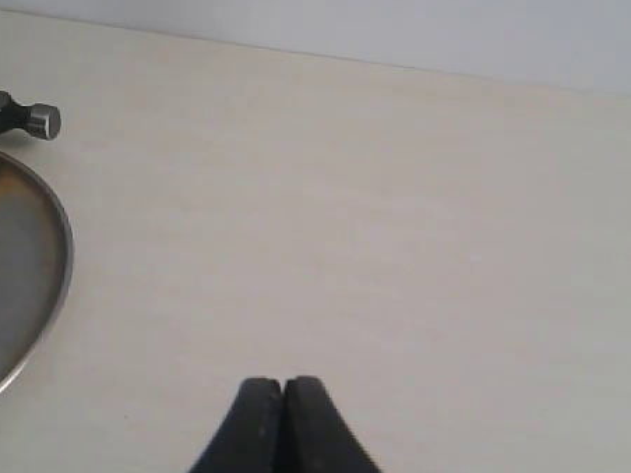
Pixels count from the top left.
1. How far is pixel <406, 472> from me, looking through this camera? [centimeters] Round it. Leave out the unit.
35
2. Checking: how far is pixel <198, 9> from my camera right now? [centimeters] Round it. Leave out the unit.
59
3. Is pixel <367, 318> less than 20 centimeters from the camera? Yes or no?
no
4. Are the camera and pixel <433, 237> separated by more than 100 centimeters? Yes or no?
no
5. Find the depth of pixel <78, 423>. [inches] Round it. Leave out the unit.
14
